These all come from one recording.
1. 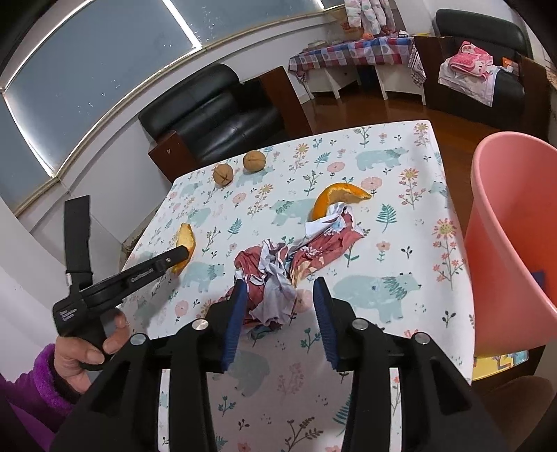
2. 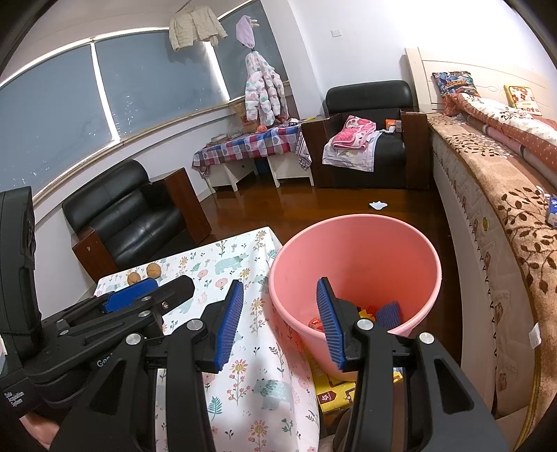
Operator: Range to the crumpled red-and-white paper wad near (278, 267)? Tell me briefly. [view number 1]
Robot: Close to 15.9cm.
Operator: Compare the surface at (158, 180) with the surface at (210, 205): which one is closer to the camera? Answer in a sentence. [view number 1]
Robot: That's the surface at (210, 205).
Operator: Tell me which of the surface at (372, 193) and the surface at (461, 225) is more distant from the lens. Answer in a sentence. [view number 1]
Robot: The farther one is the surface at (461, 225).
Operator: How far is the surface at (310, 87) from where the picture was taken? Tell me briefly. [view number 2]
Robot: Roughly 173.3cm.
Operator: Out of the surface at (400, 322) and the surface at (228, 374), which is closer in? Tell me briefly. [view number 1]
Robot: Going with the surface at (400, 322).
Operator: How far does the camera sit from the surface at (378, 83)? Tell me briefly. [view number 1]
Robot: Depth: 158.6cm.
